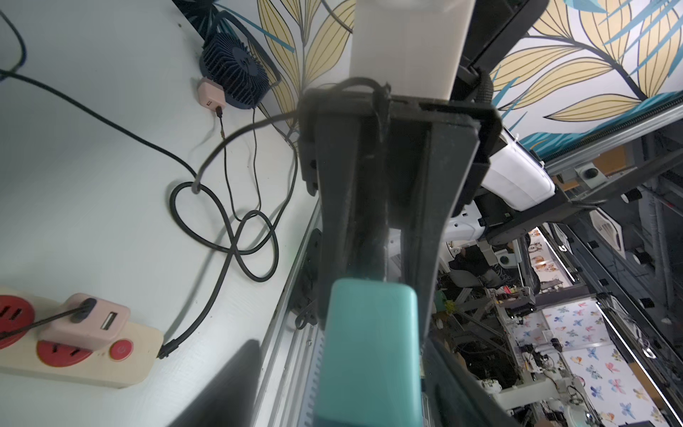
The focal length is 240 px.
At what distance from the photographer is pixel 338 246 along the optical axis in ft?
0.265

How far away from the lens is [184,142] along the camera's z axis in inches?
15.29

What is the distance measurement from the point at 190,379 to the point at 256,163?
0.362 meters

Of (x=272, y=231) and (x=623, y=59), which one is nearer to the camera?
(x=272, y=231)

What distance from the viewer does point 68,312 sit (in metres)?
0.155

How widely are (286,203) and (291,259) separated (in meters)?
0.120

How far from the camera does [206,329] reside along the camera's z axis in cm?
30.7

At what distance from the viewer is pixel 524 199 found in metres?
0.337

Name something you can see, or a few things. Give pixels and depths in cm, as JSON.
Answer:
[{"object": "pink adapter", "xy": [69, 331], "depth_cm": 16.9}, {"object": "power strip", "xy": [92, 370], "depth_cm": 20.0}]

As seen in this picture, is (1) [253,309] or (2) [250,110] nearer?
(1) [253,309]

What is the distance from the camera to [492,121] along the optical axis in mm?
114

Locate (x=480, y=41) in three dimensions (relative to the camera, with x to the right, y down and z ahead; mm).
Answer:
(88, -100, 149)

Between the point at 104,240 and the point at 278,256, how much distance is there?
23.9 centimetres

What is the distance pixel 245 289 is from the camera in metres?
0.373

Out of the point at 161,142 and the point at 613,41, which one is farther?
the point at 613,41

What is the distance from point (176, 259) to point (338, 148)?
0.312m

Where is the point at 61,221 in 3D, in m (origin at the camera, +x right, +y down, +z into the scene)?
(-0.281, 0.009, 0.240)

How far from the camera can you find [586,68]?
49.4 cm
